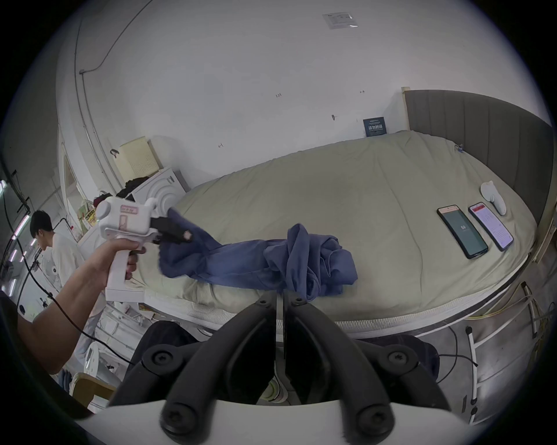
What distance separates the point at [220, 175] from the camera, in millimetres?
1518 mm
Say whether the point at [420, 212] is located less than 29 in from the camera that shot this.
Yes
